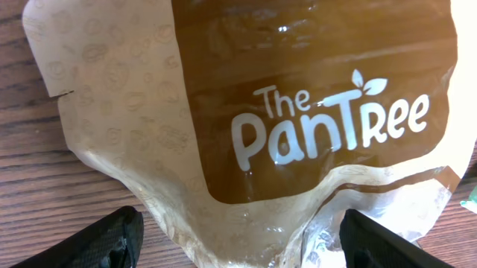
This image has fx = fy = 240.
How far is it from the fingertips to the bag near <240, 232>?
about 0.8 centimetres
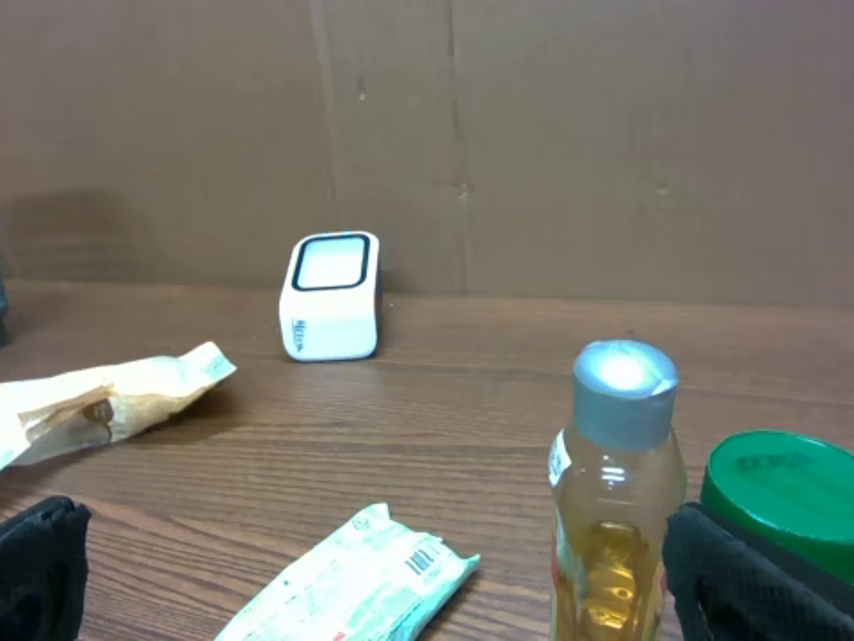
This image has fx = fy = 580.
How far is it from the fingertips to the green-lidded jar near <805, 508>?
about 20.7 centimetres
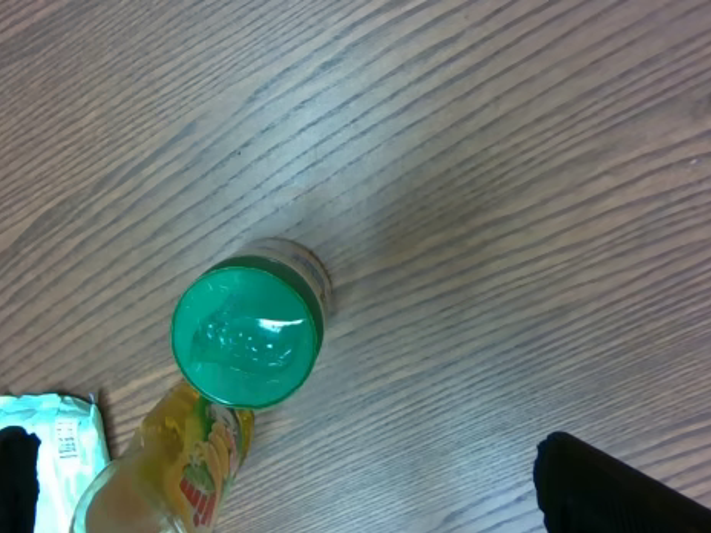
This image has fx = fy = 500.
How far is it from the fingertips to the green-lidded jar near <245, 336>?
about 11.9 centimetres
